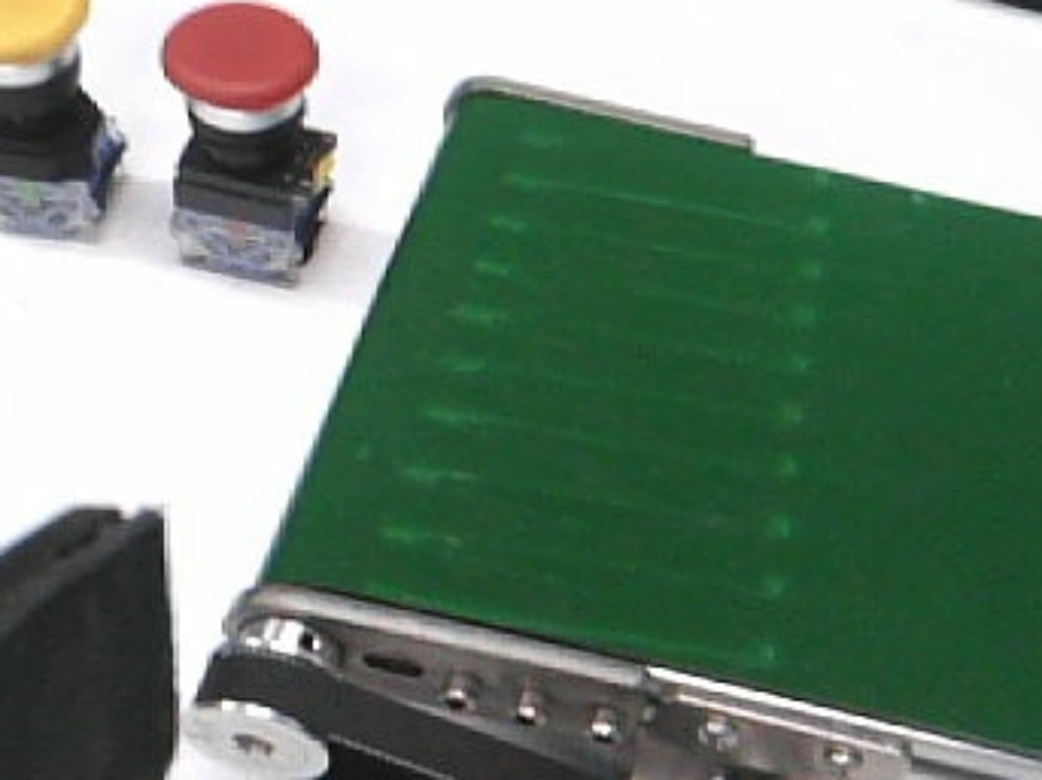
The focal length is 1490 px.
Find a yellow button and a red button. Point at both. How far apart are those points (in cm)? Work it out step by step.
Yellow button: at (4, 16), depth ≈ 37.6 cm
Red button: at (244, 59), depth ≈ 37.9 cm
Difference across the image ≈ 6.0 cm
Depth difference = 37.9 - 37.6 = 0.3 cm
Total distance = sqrt(difference across the image^2 + depth difference^2) = sqrt(6.0^2 + 0.3^2) = 6.0 cm
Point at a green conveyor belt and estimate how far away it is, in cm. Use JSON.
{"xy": [928, 414], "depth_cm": 33.8}
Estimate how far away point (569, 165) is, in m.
0.38
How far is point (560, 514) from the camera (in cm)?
30.6
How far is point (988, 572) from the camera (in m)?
0.31
